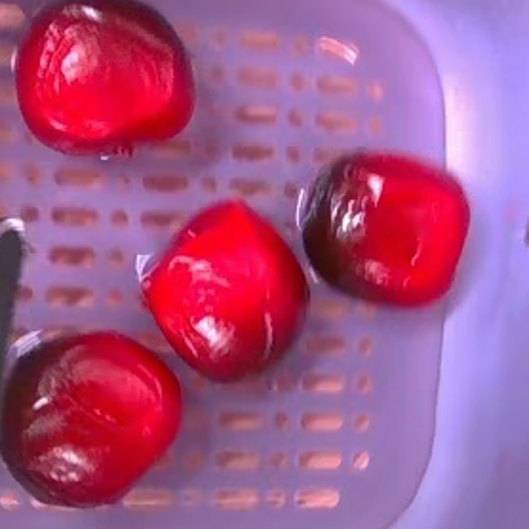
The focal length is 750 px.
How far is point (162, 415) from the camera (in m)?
0.133
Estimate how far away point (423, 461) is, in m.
0.156
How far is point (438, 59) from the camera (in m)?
0.162
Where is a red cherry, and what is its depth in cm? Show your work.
Position in the image: (90, 400)
Opposite edges: (20, 481), (146, 348)
Size in the image = sqrt((146 - 20)^2 + (481 - 348)^2) = 183 px
True size ≈ 3.1 cm
Depth = focal length * true size / size in the image = 750 * 3.1 / 183 = 12.7 cm
